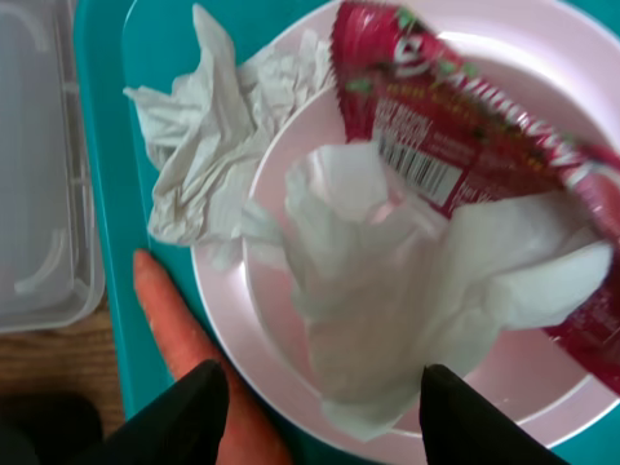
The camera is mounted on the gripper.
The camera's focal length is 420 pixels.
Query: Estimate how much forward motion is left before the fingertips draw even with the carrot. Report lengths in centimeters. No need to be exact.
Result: 4 centimetres.
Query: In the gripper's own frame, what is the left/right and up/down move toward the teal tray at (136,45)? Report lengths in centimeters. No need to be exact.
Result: 9 centimetres to the left, 7 centimetres up.
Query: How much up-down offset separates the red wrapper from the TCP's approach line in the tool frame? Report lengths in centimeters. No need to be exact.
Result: 4 centimetres up.
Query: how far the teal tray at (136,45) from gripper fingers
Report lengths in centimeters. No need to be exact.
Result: 19 centimetres.
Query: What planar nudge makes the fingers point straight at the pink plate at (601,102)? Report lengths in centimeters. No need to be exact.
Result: 10 centimetres to the right, 5 centimetres up.
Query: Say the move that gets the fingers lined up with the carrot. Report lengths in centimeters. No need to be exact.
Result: 3 centimetres to the left, 8 centimetres down.
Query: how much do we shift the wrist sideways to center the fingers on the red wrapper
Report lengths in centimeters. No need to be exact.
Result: 4 centimetres to the right.
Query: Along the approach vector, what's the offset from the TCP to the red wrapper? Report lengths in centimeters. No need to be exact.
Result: 5 centimetres.
